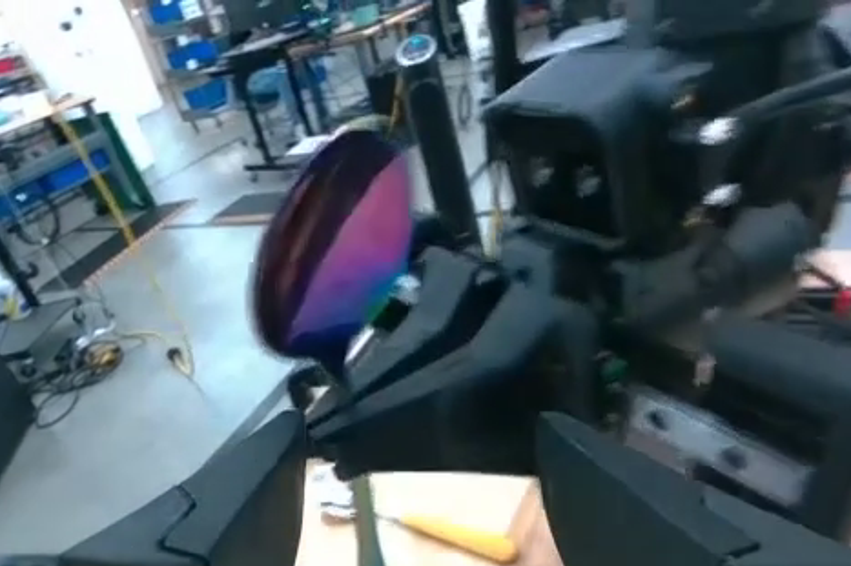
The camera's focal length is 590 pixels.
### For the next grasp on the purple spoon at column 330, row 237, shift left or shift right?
Left

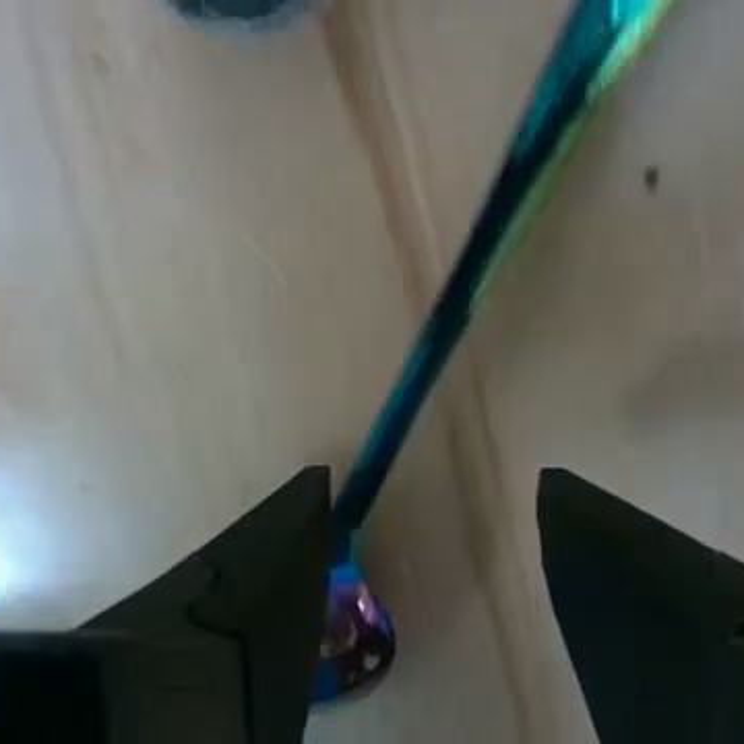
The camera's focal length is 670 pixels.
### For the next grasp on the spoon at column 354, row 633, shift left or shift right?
Left

